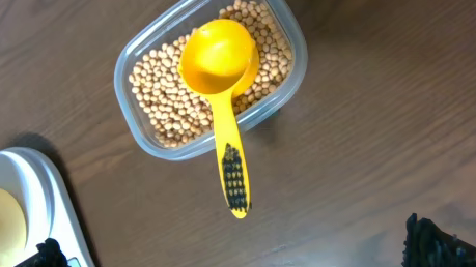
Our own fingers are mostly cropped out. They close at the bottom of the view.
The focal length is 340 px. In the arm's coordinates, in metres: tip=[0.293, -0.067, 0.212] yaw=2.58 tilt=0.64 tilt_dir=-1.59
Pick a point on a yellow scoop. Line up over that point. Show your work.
Yellow scoop: at (220, 61)
Spot straight below the gripper: (315, 207)
Error right in the image ≈ -0.068 m
Error up in the image ≈ 0.124 m
Image right, in the arm's axes = (cos(yaw), sin(yaw)) = (cos(2.58), sin(2.58)) = (-0.846, 0.533)
Image up, in the arm's axes = (-sin(yaw), cos(yaw)) = (-0.533, -0.846)
Move = error right · image right + error up · image up = -0.068 · (-0.846, 0.533) + 0.124 · (-0.533, -0.846) = (-0.009, -0.141) m
New position = tip + move = (0.293, -0.067) + (-0.009, -0.141) = (0.284, -0.208) m
Distance to move = √((-0.009)² + (-0.141)²) = 0.141 m
Lined up before moving (within 0.02 m)? 0.141 ≥ 0.02, so no
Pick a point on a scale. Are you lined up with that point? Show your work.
Scale: at (17, 170)
Spot straight below the gripper: (315, 207)
Error right in the image ≈ -0.329 m
Error up in the image ≈ 0.035 m
Image right, in the arm's axes = (cos(yaw), sin(yaw)) = (cos(2.58), sin(2.58)) = (-0.846, 0.533)
Image up, in the arm's axes = (-sin(yaw), cos(yaw)) = (-0.533, -0.846)
Move = error right · image right + error up · image up = -0.329 · (-0.846, 0.533) + 0.035 · (-0.533, -0.846) = (0.260, -0.205) m
New position = tip + move = (0.293, -0.067) + (0.260, -0.205) = (0.553, -0.272) m
Distance to move = √(0.260² + (-0.205)²) = 0.331 m
Lined up (within 0.02 m)? 0.331 ≥ 0.02, so no
